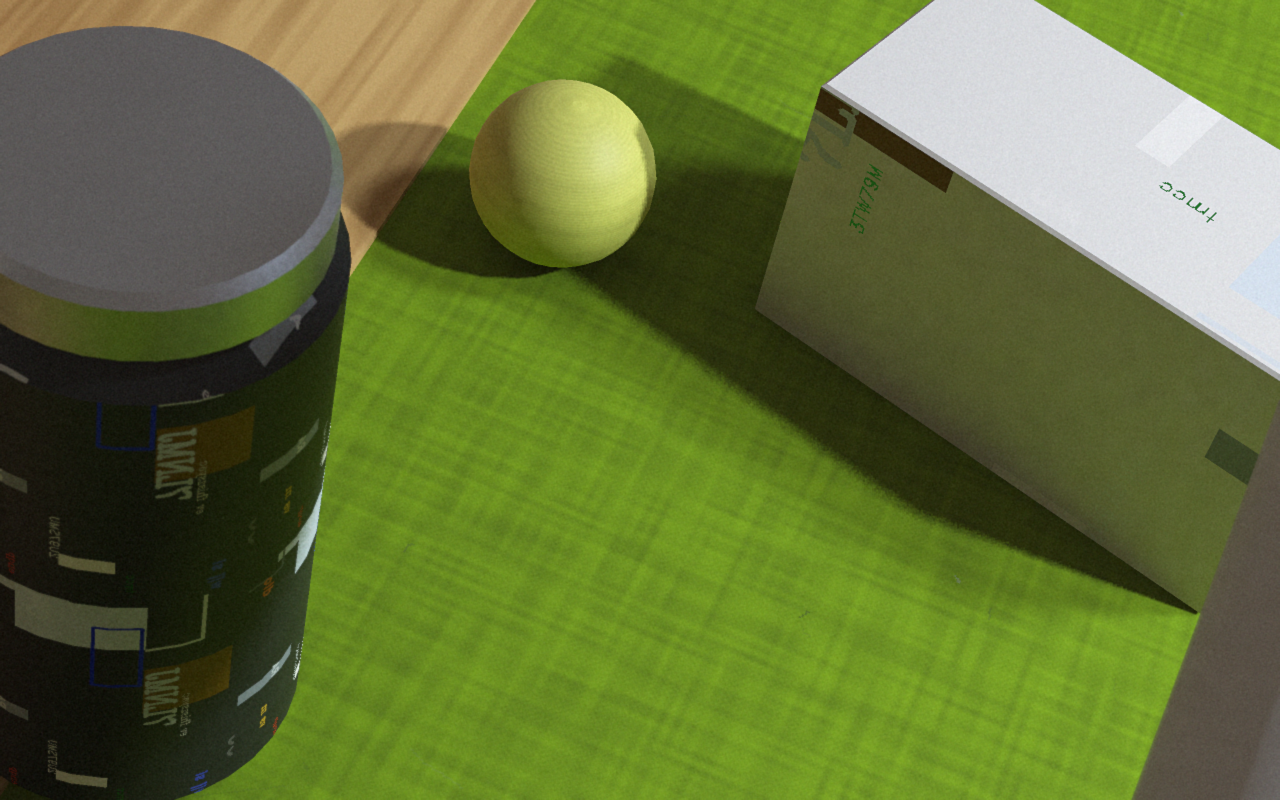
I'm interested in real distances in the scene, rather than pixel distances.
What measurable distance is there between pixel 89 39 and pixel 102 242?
4.6 cm

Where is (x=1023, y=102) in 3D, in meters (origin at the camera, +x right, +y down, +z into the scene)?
(0.083, -0.064, 0.558)

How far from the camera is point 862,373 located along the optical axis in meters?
0.59

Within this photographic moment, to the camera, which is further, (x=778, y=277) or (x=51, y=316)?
(x=778, y=277)

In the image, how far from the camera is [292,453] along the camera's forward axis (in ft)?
1.40

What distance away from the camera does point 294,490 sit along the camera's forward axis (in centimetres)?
43.5

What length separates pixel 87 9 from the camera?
0.63m

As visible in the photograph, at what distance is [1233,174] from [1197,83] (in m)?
0.14

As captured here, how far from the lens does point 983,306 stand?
21.87 inches

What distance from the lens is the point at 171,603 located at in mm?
433

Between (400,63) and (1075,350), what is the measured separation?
0.626 ft

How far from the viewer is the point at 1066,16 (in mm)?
699

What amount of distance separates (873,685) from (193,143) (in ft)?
0.67

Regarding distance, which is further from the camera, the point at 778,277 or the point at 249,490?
the point at 778,277

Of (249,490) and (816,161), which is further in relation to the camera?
(816,161)

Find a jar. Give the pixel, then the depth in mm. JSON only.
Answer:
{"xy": [158, 405], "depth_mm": 394}

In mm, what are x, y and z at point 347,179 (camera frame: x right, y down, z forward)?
(-69, -52, 606)

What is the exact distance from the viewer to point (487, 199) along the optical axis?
57.9 centimetres
